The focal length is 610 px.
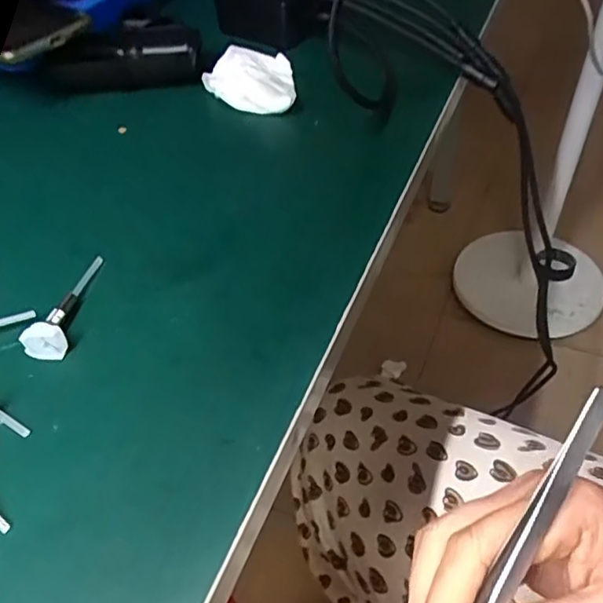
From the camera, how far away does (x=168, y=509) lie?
228 millimetres

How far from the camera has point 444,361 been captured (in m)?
1.086

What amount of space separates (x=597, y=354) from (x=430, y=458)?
72.0cm

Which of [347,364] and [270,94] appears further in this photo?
[347,364]

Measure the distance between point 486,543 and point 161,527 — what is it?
11.7 centimetres

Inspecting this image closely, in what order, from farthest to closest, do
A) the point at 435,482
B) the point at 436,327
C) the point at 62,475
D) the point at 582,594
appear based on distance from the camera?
the point at 436,327, the point at 435,482, the point at 62,475, the point at 582,594

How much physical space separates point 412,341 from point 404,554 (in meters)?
0.642

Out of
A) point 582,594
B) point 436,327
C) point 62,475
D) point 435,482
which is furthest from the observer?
point 436,327

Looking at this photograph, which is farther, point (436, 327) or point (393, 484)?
point (436, 327)

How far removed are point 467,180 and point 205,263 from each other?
3.198 feet

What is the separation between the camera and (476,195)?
1.232m

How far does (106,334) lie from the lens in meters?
0.292

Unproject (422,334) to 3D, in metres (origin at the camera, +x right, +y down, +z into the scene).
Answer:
(0.211, 0.057, 1.074)

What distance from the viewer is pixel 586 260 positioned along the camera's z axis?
1157 millimetres

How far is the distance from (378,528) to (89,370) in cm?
29.3

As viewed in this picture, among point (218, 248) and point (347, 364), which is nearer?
point (218, 248)

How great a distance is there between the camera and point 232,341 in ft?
0.924

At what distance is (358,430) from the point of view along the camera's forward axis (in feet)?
1.745

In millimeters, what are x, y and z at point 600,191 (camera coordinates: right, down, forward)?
(611, -224, 1256)

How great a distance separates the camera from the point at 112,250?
13.03 inches

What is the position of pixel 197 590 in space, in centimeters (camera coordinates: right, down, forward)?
(-3.6, 9.9, 21.0)

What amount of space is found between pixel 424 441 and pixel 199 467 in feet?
0.972

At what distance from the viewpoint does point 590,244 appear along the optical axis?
1258 mm
